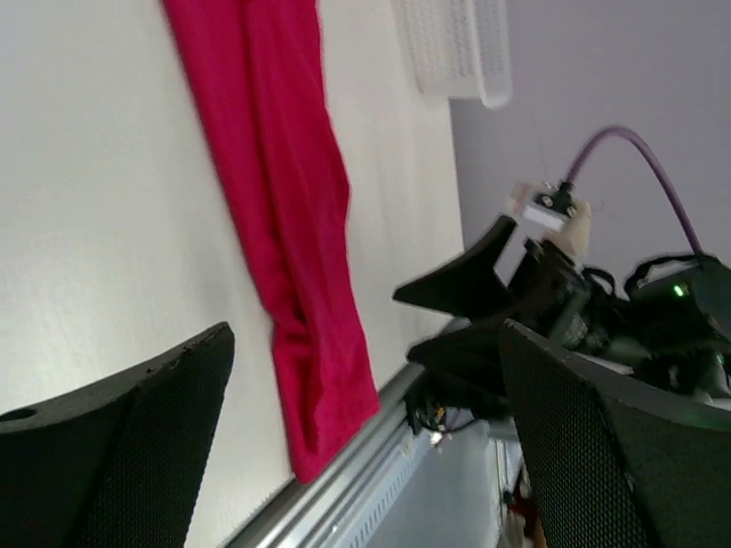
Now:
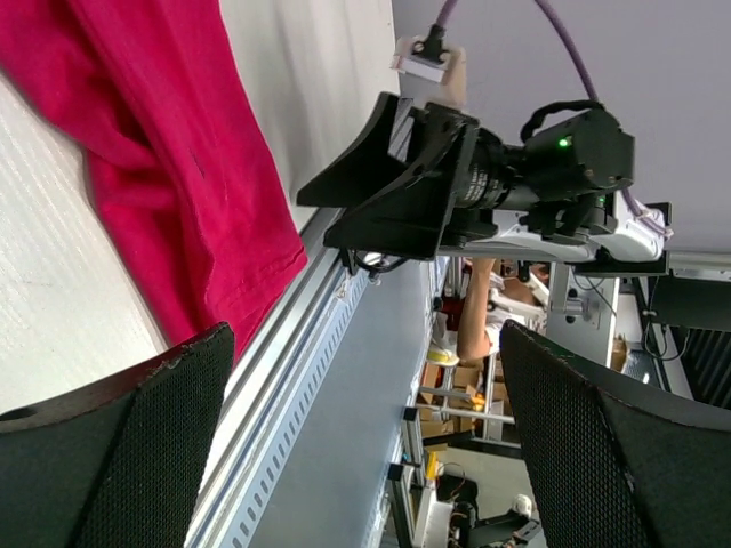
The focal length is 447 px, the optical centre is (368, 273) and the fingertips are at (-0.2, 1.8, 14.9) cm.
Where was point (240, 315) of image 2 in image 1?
[330, 435]
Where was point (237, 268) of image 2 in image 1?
[333, 404]
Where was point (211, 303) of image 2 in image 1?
[316, 421]
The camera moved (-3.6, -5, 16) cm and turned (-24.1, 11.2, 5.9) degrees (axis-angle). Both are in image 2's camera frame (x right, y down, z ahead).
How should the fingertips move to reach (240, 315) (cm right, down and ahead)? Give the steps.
Same point in image 1: (330, 435)
Lens distortion: small
Corrected for the turn = (330, 435) rotated by (24.1, -11.2, -5.9) degrees = (250, 250)
Shift in y = 250 - 315 = -65 px
Pixels from centre = 250 - 273 = -23 px
Depth = (focal length * move down - pixels from centre * move ahead) / shift = (447 * (-5) - (-23) * 16) / (-65) = (-2235 - (-368)) / (-65) = -1867 / (-65) = 28.7 cm
Right of the camera = (x - centre x) * depth / focal length = (240 - 368) * 28.7 / 447 = -8.2 cm
Down from the camera = (y - centre y) * depth / focal length = (315 - 273) * 28.7 / 447 = 2.7 cm
From the fingertips = (right, down, depth) - fingertips = (-8.2, 2.7, 28.7) - (-0.2, 1.8, 14.9) = (-8.0, 0.9, 13.8) cm
Between the fingers? no
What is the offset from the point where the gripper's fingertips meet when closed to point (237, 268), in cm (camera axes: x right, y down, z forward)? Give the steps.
Same point in image 1: (333, 404)
Lens distortion: small
Corrected for the turn = (333, 404) rotated by (24.1, -11.2, -5.9) degrees = (248, 220)
Shift in y = 220 - 268 = -48 px
Pixels from centre = 220 - 273 = -53 px
Depth = (focal length * move down - pixels from centre * move ahead) / shift = (447 * (-5) - (-53) * 16) / (-48) = (-2235 - (-848)) / (-48) = -1387 / (-48) = 28.9 cm
Right of the camera = (x - centre x) * depth / focal length = (237 - 368) * 28.9 / 447 = -8.5 cm
Down from the camera = (y - centre y) * depth / focal length = (268 - 273) * 28.9 / 447 = -0.3 cm
From the fingertips = (right, down, depth) - fingertips = (-8.5, -0.3, 28.9) - (-0.2, 1.8, 14.9) = (-8.3, -2.1, 14.0) cm
Between the fingers? no
